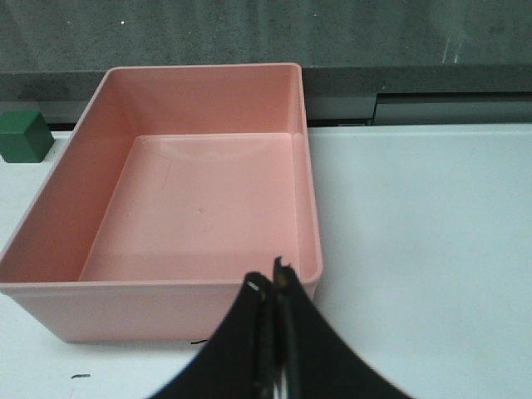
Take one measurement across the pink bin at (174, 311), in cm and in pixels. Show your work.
Real span: about 23.7 cm
Edges: (30, 207), (314, 199)
Apparent span = sqrt((314 - 30)^2 + (207 - 199)^2) = 284 px
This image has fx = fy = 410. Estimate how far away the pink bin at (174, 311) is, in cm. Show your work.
Depth = focal length * real span / apparent span = 410 * 23.7 / 284 = 34.2 cm
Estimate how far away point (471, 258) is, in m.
0.418
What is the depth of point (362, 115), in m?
0.587
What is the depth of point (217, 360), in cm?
7.2
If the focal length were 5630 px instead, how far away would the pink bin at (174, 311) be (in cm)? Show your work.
Depth = focal length * real span / apparent span = 5630 * 23.7 / 284 = 469.8 cm
